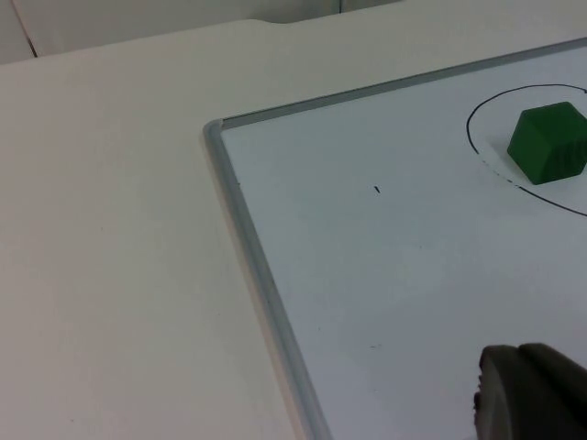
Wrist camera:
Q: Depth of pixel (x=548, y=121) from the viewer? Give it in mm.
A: 500 mm
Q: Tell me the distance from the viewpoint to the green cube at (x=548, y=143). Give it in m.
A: 0.488 m
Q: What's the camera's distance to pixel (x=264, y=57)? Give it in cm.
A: 67.7 cm
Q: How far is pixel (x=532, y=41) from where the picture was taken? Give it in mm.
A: 685 mm
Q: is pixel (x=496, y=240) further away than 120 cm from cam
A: No
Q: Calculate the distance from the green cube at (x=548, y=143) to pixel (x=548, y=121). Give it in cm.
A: 2.5 cm
